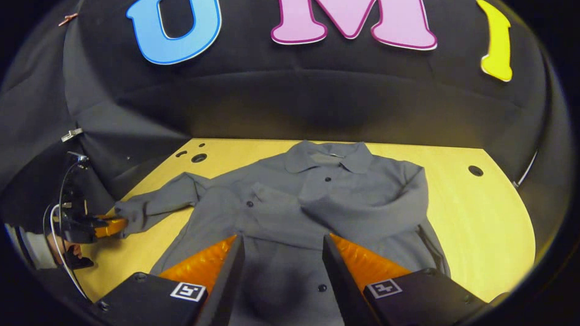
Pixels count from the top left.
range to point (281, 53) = 15.0 in.
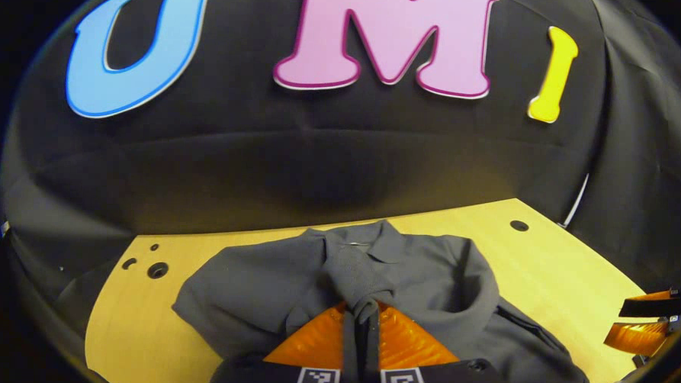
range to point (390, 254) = 16.7 in.
